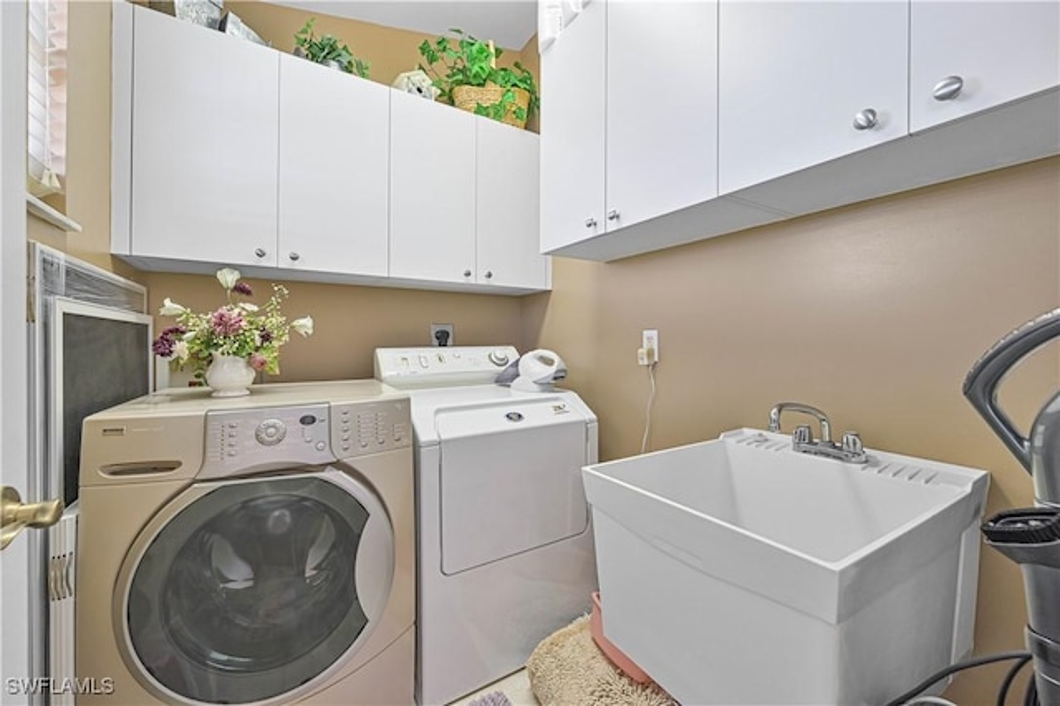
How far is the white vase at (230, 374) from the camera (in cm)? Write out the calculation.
Opposite edges: (204, 376), (255, 376)
Actual span ≈ 16.2 cm
Span in the image = 255 - 204 = 51 px
Focal length ≈ 420 px
Depth = focal length · actual span / span in the image = 420 · 16.2 / 51 = 133.4 cm
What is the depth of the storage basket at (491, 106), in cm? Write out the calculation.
Opposite edges: (451, 89), (529, 111)
Actual span ≈ 38.5 cm
Span in the image = √((529 - 451)² + (111 - 89)²) = 81 px
Depth = focal length · actual span / span in the image = 420 · 38.5 / 81 = 199.6 cm
